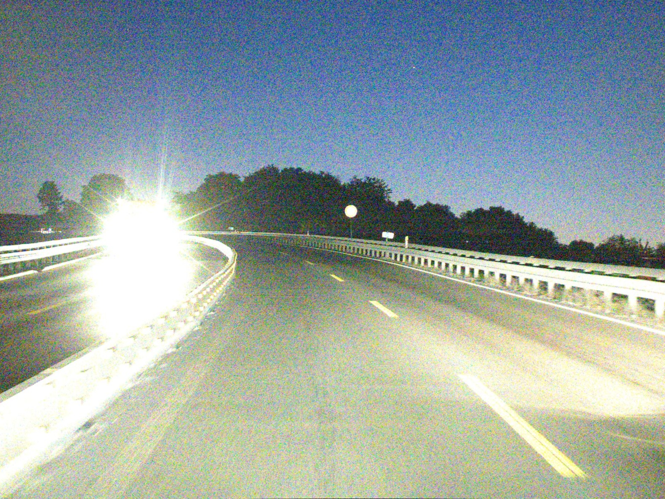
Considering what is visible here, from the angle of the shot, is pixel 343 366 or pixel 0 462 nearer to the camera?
pixel 0 462

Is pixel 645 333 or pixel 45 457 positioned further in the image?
pixel 645 333

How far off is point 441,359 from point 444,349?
1.31 meters

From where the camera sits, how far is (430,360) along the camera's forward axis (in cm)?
1666

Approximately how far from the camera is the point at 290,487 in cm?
840

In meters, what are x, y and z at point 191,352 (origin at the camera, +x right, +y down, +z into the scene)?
(-1.73, 1.25, 17.51)

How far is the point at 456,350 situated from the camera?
18065mm

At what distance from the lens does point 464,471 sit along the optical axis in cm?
903

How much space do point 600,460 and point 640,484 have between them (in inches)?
34.5

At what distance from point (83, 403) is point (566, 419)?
12.7ft

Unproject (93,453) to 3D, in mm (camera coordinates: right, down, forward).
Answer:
(-1618, 1370, 9657)

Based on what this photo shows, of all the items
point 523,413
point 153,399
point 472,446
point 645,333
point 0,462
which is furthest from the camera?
point 645,333

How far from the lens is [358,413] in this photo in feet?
38.6

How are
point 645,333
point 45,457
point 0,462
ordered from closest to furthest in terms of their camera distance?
point 0,462 < point 45,457 < point 645,333

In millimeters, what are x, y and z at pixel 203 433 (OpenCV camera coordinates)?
(-971, 1369, 10708)

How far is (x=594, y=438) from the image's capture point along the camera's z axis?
10637 millimetres

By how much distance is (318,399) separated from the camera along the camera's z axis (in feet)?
41.7

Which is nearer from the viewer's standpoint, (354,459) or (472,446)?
(354,459)

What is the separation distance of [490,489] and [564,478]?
616mm

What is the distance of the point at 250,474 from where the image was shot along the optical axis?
897cm

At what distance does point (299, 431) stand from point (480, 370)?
5083 mm

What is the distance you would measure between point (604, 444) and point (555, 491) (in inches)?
80.3

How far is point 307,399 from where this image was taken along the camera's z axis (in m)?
12.6
